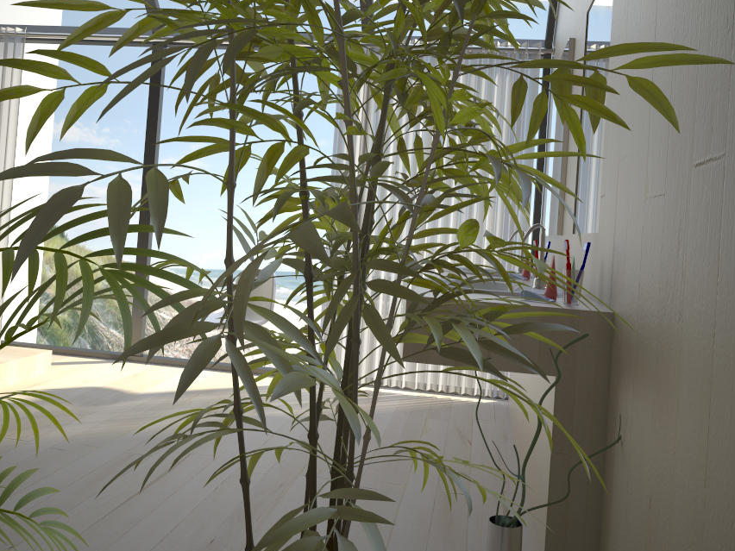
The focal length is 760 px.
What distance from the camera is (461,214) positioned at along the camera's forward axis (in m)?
4.48

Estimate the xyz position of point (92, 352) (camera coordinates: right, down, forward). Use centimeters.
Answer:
(-177, 49, 496)

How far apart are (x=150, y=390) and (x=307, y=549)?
361cm

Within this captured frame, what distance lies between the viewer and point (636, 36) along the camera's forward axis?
187 centimetres

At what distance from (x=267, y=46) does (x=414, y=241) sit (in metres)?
3.74

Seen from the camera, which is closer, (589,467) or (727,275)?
(727,275)

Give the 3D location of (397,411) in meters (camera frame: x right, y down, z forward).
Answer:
(0.16, 0.71, 4.10)

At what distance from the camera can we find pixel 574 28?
3308mm

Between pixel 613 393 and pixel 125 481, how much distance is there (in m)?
1.73

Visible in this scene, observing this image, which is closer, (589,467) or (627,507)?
(627,507)

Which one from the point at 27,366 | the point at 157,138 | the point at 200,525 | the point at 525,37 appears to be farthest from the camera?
the point at 525,37

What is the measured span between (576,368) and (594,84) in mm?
1311

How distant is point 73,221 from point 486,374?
3729 millimetres

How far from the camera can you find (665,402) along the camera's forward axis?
4.61 feet

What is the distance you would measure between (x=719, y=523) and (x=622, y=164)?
1096 mm

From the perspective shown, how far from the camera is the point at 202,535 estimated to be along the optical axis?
233 centimetres

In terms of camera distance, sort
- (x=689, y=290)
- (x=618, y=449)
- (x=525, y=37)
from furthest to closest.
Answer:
(x=525, y=37)
(x=618, y=449)
(x=689, y=290)

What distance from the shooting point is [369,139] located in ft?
14.9

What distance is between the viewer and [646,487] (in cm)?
152

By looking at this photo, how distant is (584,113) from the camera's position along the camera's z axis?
2.84m

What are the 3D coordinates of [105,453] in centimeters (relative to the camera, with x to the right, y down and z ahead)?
(-102, 69, 304)

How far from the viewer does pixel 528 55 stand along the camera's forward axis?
441 centimetres

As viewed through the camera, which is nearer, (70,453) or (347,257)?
(347,257)
